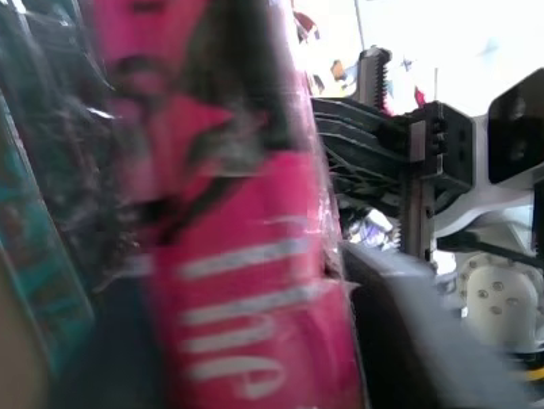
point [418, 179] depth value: 9.4 in
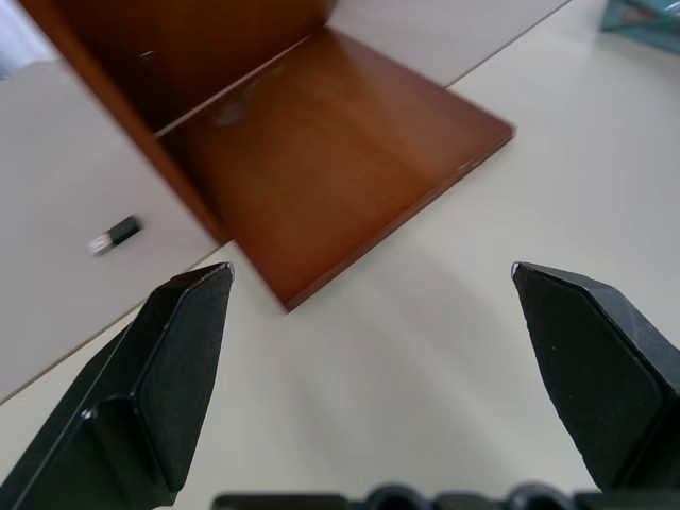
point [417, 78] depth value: 11.7 in
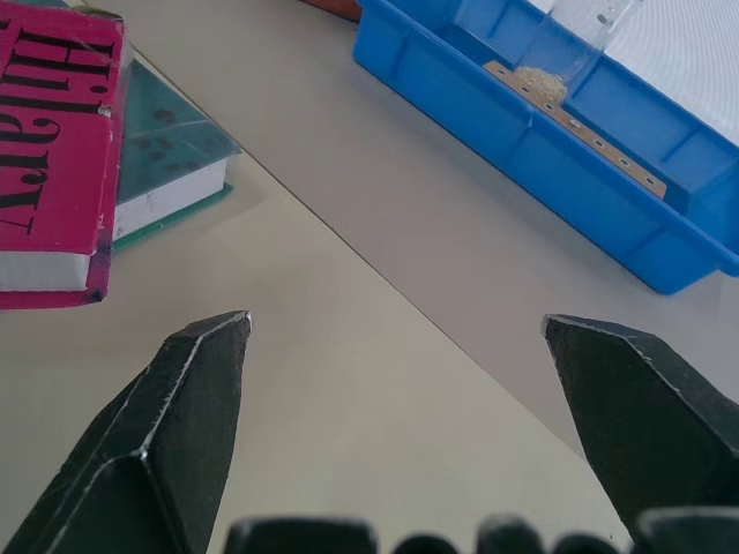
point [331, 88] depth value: 14.5 in
